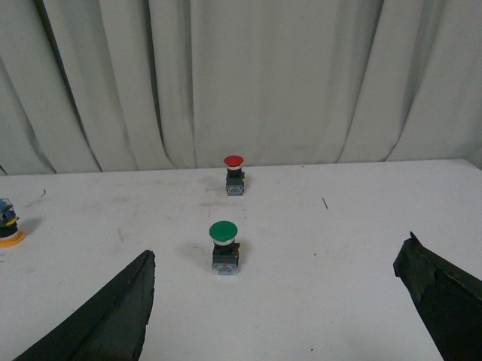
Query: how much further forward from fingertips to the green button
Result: 24.0 cm
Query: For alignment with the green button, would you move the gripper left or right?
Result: left
